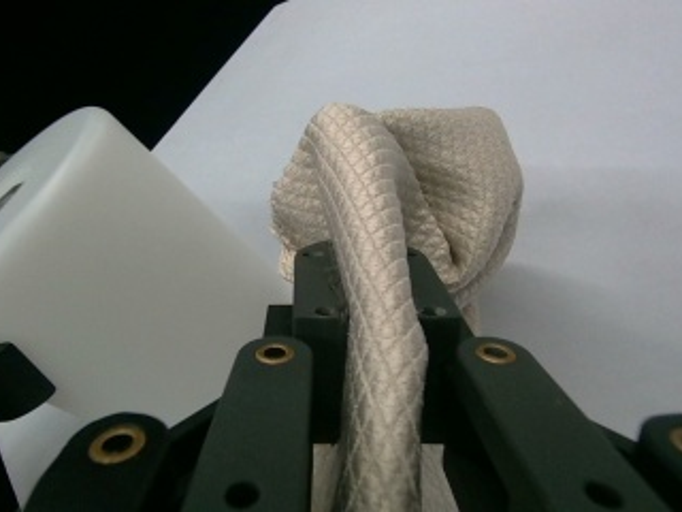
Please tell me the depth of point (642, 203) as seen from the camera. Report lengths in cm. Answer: 16.2 centimetres
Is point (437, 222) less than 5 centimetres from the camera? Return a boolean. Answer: False
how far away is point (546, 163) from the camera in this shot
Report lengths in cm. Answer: 19.4 centimetres
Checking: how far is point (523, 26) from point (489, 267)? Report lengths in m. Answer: 0.192 metres
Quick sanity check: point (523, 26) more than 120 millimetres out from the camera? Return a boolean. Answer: True
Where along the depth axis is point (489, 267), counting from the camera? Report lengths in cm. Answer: 13.2 centimetres
